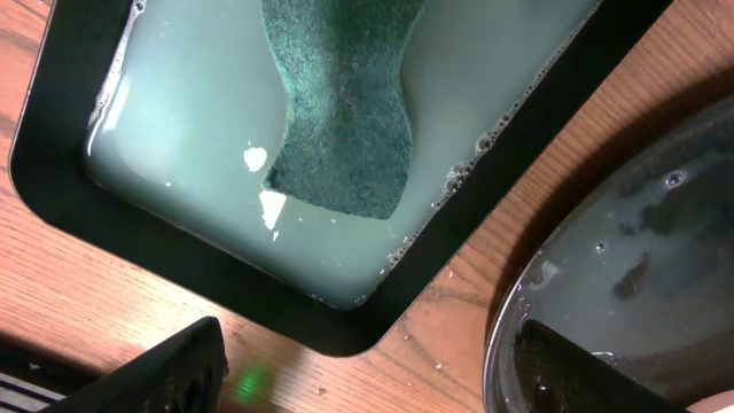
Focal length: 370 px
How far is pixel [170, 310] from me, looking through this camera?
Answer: 0.243 m from the camera.
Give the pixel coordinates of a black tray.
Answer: [470, 209]
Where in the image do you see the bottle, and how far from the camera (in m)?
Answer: I can't see the bottle here.
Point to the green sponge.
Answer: [343, 115]
